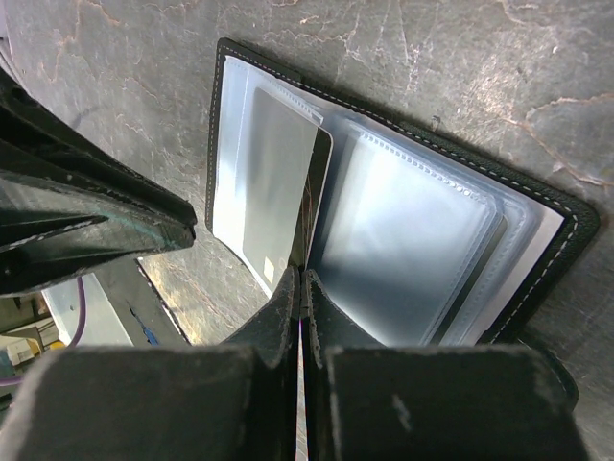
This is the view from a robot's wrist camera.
**What is the depth value of the flat black card holder at x=384, y=118? Reply in plain English.**
Estimated at 0.122m.

**What is the depth value of the thin grey credit card at x=278, y=173? Reply in plain English.**
Estimated at 0.150m.

**What is the depth value of the spot at pixel x=410, y=172? Reply in plain English.**
Estimated at 0.107m.

**What is the depth value of the spot at pixel x=75, y=243? Reply in plain English.**
Estimated at 0.155m.

**What is the depth value of the grey stone-patterned counter at x=460, y=48? Reply in plain English.**
Estimated at 0.102m.

**What is the depth value of the spot at pixel x=541, y=55? Reply in plain English.**
Estimated at 0.089m.

